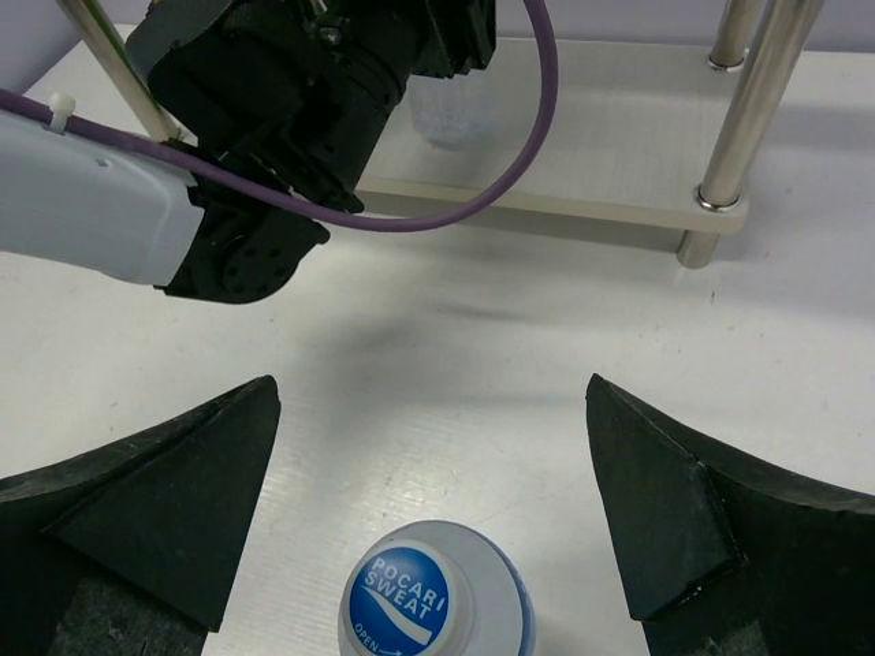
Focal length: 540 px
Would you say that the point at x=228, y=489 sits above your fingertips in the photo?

no

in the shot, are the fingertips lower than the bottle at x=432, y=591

no

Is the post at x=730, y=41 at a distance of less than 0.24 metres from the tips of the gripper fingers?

no

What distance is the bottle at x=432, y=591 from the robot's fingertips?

0.05 metres

